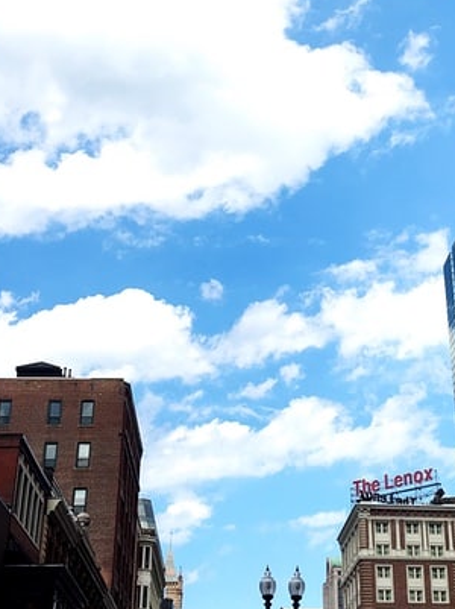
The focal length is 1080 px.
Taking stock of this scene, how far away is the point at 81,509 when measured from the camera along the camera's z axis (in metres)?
82.9

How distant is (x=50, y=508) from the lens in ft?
187

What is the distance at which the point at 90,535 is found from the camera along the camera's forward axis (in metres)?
83.0

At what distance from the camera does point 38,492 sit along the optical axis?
54.8 m

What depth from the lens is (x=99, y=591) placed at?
237 feet
